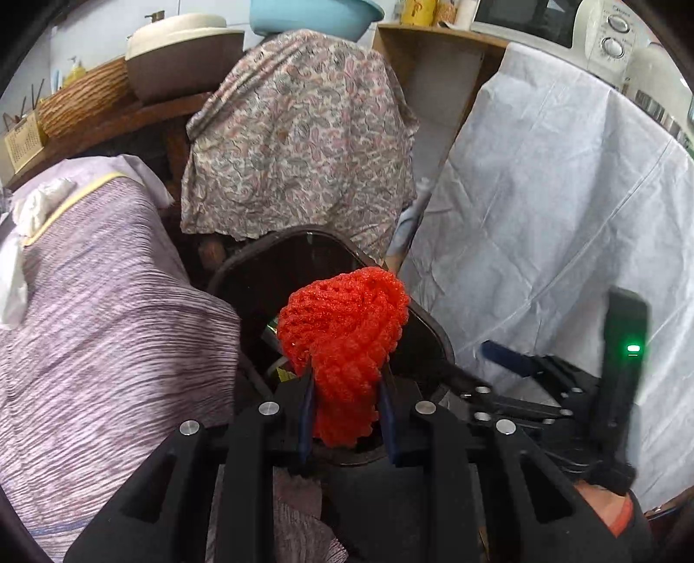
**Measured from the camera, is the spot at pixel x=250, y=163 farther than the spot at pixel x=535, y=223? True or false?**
True.

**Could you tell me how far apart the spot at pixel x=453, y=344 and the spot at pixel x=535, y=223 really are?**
12.0 in.

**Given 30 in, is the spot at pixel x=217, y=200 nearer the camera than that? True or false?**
True.

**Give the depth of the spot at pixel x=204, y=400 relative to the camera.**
4.8 in.

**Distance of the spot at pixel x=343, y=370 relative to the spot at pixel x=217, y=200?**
23.1 in.

